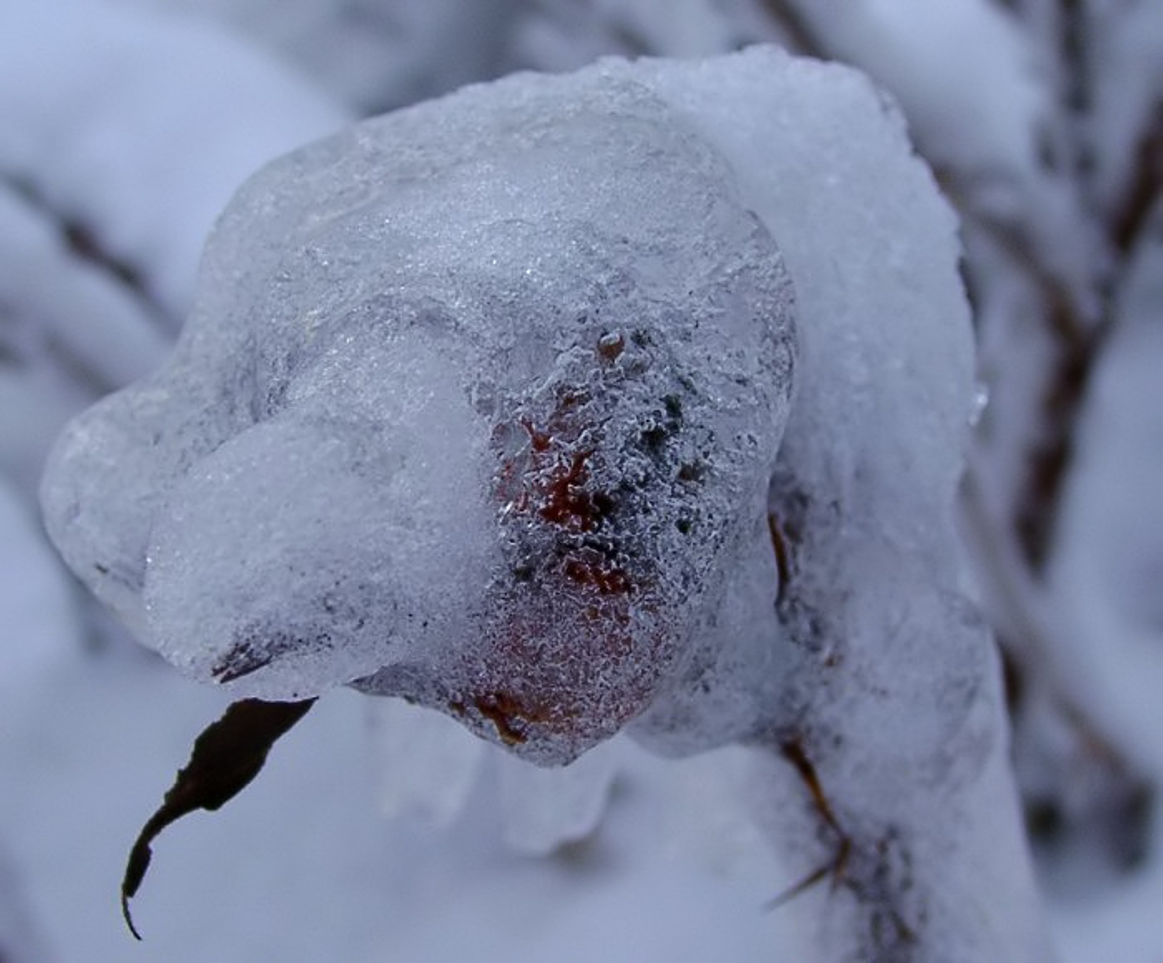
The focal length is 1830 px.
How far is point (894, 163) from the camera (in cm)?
13.0
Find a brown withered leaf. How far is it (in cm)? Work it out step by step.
Location: (213, 774)
Edge pixels: (122, 912), (304, 699)
Apparent size = √((304 - 122)² + (912 - 699)²) = 280 px
Actual size ≈ 1.6 cm
Distance = focal length × actual size / apparent size = 1830 × 1.6 / 280 = 10.5 cm
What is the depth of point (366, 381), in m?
0.10
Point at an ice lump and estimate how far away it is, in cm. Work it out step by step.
Location: (456, 420)
Edge pixels: (123, 620), (761, 228)
Apparent size = √((761 - 123)² + (620 - 228)²) = 749 px
Actual size ≈ 4.2 cm
Distance = focal length × actual size / apparent size = 1830 × 4.2 / 749 = 10.3 cm
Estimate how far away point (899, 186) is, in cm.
13.0
